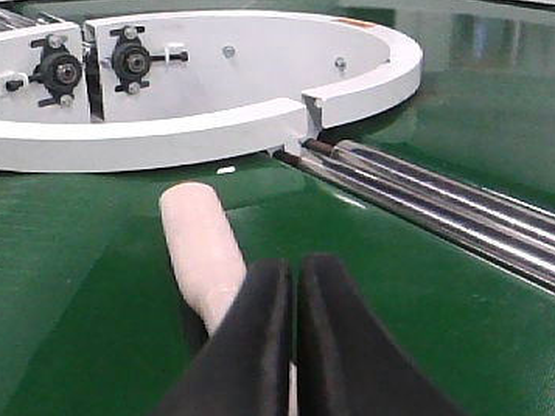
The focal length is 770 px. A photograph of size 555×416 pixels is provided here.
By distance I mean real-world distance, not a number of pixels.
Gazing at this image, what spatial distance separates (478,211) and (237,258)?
251 mm

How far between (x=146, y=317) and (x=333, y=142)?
33.6cm

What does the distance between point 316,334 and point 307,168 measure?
60.9 cm

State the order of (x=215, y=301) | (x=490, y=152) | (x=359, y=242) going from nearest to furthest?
(x=215, y=301)
(x=359, y=242)
(x=490, y=152)

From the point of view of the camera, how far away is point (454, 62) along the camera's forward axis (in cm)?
103.2

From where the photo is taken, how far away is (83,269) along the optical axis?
536mm

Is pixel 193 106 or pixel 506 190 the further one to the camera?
pixel 193 106

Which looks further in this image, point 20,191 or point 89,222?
point 20,191

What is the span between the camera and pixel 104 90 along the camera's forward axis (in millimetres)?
1174

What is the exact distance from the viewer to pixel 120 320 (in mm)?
479

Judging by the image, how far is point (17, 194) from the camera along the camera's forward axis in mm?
646

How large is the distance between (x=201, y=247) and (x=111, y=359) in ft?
0.26

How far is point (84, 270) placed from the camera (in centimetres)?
53.4

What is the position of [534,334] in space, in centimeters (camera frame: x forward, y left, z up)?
(45.2, -14.7, -7.2)

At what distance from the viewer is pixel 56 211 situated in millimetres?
618

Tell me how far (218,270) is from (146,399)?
7.5 centimetres

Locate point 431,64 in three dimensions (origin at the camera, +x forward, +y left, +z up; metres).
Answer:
(1.031, -0.210, 0.196)

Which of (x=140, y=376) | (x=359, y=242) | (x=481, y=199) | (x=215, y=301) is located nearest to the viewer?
(x=215, y=301)

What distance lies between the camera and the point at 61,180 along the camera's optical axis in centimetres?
66.9

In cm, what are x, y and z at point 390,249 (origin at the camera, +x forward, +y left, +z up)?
(54.9, -8.0, -2.9)

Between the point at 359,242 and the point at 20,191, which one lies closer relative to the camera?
the point at 359,242

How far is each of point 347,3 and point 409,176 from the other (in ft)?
2.98

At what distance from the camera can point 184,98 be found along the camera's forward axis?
1215 millimetres
